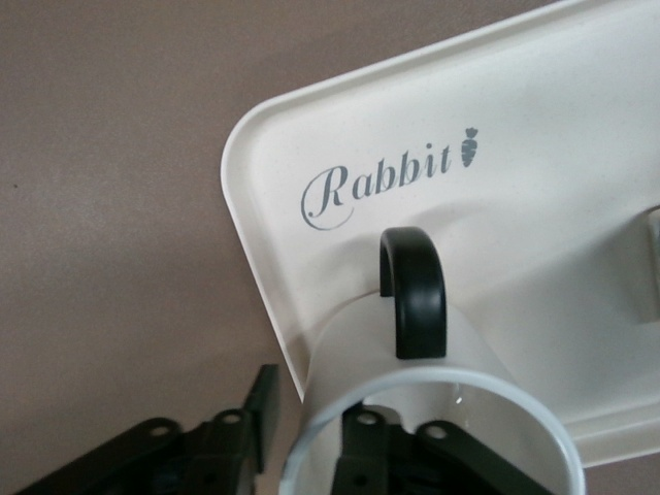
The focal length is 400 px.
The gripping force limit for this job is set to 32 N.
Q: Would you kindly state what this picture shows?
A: The picture shows a black gripper with its fingers on either side of the wall of a white mug, above a pale tray on a brownish surface.
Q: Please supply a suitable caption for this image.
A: Gripper at a white mug over a tray
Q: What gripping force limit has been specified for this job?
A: 32 N
Q: What's the depth to the white cup @ column 413, row 365, in inches?
A: 4.7
Q: how far away is the black handle @ column 415, row 295 from the camera in this shot
Answer in inches.
A: 4.8
Q: From this vantage point, how far off is point column 561, row 329, in inches?
A: 7.9
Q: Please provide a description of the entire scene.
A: A white mug with a black handle is positioned over a pale tray printed with the word "Rabbit" and a small carrot. The tray rests on a plain brownish surface, and the black fingers of a gripper are visible at the bottom, with one reaching inside the mug. Part of another pale object appears at the right edge.
Q: depth from camera for point column 320, row 188
Answer in inches.
A: 7.3
